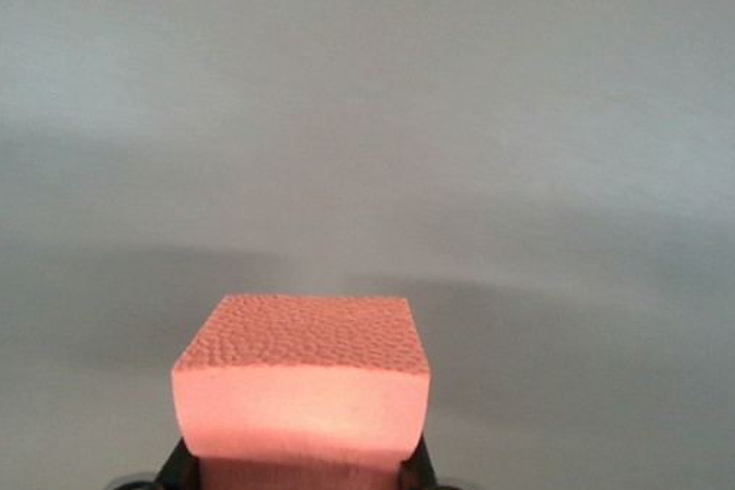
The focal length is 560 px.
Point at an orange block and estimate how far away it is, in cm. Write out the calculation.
Pixel: (301, 392)
Endpoints: (189, 446), (414, 446)
Span in the image = 414 − 189 = 225 px
Actual span ≈ 5.5 cm
Distance = focal length × actual span / span in the image = 560 × 5.5 / 225 = 13.7 cm
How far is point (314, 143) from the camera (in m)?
0.285
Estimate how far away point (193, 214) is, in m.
0.292
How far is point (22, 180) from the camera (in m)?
0.291
